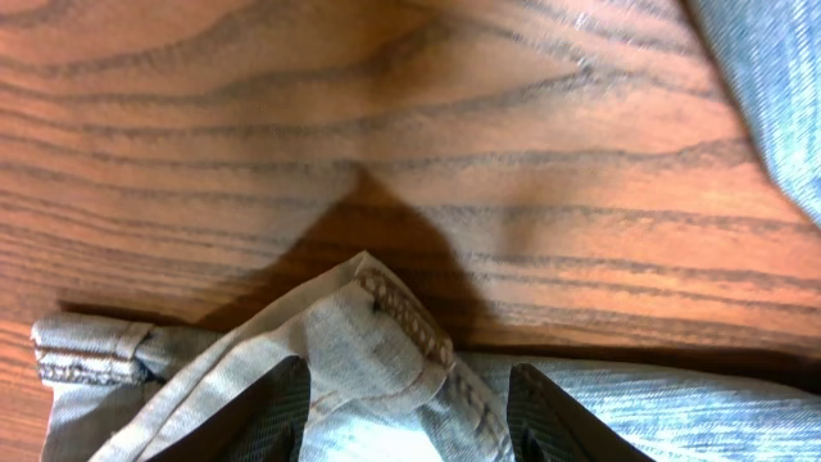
Judging by the wrist camera, the tool tip reaches alignment with the denim at (762, 32) by moving up.
In the pointing direction, the distance still to close between the jaws and the denim at (762, 32) is 0.6 inches.
Seen from the wrist camera, the denim at (762, 32) is offset from the fingertips by 2.6 inches right.
